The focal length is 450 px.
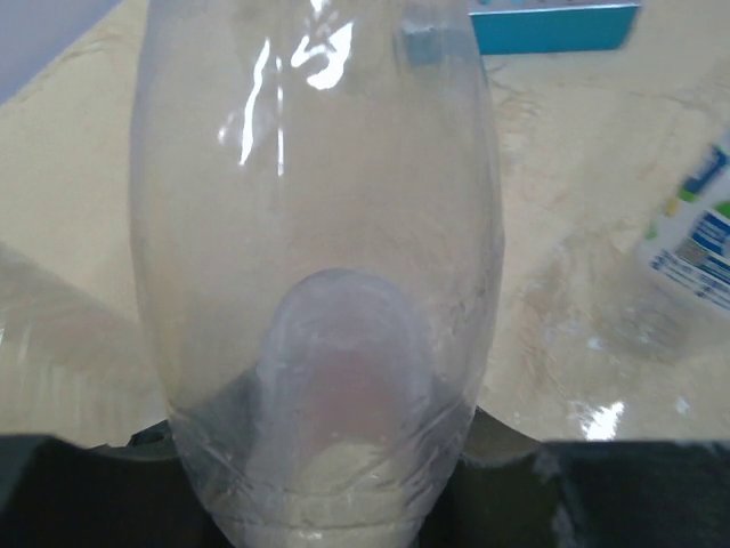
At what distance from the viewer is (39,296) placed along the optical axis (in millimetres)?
158

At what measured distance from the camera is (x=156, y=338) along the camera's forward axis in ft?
0.981

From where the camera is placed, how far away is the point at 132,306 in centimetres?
31.5

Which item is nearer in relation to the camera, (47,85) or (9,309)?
(9,309)

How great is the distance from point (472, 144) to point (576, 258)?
0.408 ft

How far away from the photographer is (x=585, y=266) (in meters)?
0.292

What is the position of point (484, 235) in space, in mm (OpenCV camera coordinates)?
(80, -30, 319)

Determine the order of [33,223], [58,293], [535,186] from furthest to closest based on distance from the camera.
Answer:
1. [33,223]
2. [535,186]
3. [58,293]

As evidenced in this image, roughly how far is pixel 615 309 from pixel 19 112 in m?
0.553

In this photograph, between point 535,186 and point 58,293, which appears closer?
point 58,293

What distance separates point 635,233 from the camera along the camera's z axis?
29.9cm

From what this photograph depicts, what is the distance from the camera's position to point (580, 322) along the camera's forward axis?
10.81 inches

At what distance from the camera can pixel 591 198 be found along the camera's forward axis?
0.315 metres

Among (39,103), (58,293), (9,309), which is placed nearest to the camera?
(9,309)

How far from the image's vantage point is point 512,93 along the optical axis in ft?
1.218

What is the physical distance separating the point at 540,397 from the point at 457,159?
0.621 feet

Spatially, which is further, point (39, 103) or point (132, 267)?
point (39, 103)

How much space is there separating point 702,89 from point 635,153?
90mm

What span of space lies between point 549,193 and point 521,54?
0.507 ft

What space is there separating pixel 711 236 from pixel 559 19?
0.893ft

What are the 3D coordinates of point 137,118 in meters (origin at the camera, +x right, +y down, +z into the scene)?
(-0.214, -0.145, 0.402)

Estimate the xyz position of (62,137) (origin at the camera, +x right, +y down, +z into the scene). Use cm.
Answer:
(-28.8, -13.0, 40.8)

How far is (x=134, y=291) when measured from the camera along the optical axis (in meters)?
0.321
